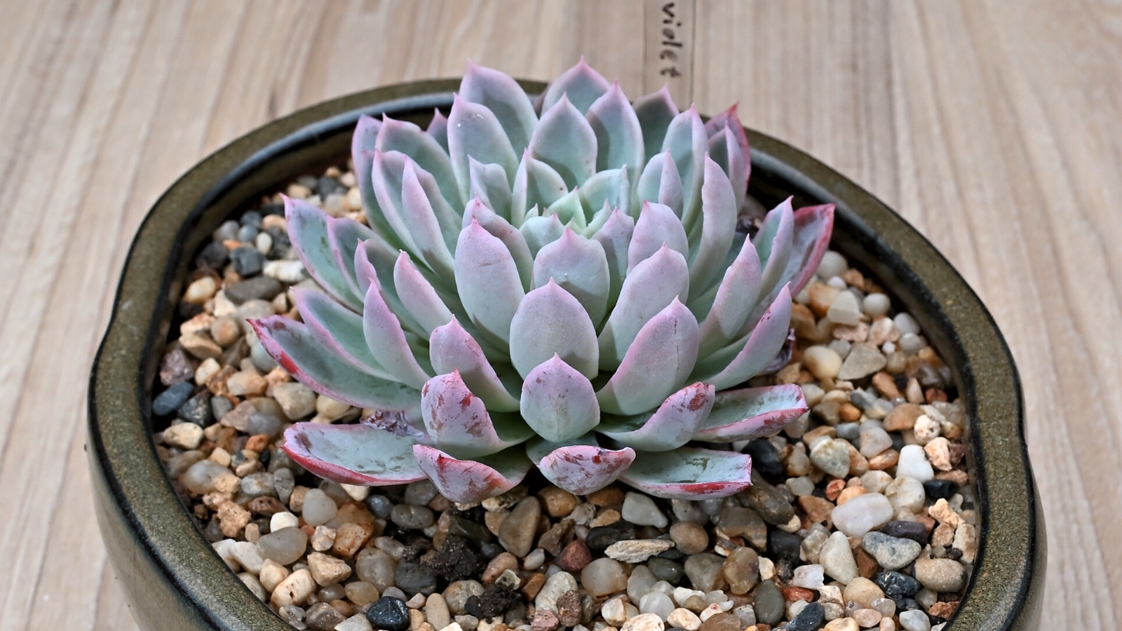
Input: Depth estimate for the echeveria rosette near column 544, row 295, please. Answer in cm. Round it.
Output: 36 centimetres
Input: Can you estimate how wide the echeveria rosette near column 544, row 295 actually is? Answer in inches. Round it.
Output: 5 inches
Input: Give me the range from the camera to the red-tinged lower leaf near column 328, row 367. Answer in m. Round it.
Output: 0.40 metres
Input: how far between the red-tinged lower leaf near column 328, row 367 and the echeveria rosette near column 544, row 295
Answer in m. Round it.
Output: 0.07 metres
